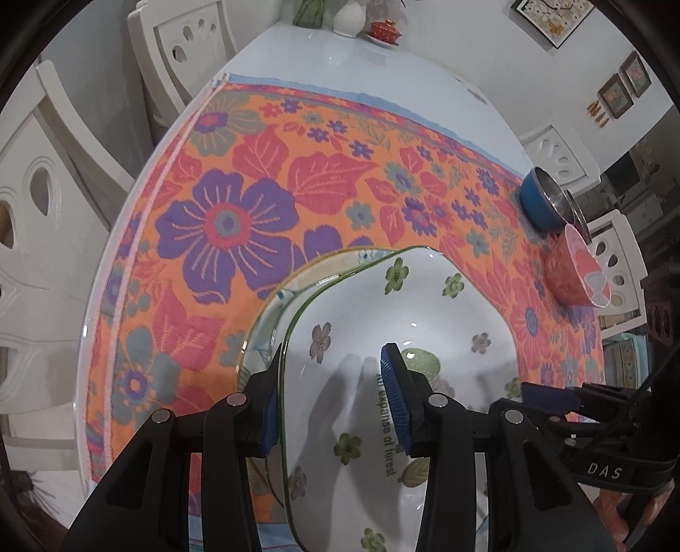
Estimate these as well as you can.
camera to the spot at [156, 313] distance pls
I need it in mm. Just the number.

143

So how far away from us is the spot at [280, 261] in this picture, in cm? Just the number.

18.5

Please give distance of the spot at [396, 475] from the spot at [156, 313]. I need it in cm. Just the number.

18.1

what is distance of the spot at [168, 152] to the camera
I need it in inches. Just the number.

7.4

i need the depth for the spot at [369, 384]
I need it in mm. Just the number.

132

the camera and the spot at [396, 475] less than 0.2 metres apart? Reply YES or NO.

YES

